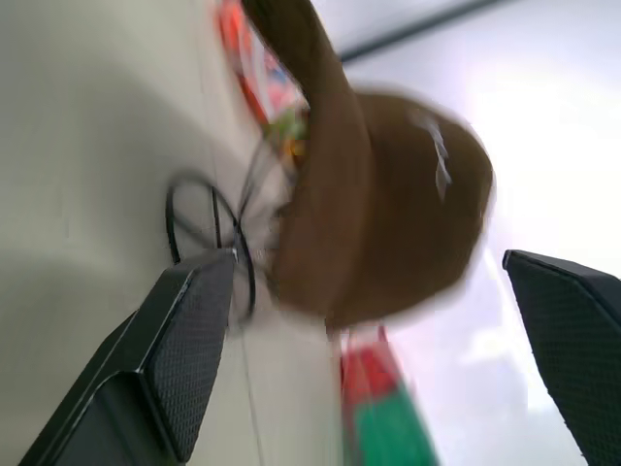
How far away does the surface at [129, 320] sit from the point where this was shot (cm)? 6.7 cm
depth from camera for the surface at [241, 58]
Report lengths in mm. 474 mm
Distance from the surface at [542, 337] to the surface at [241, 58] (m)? 0.476 m
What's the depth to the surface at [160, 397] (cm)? 6.1 cm
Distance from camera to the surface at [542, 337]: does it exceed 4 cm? Yes
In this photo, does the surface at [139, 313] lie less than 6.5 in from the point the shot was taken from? Yes
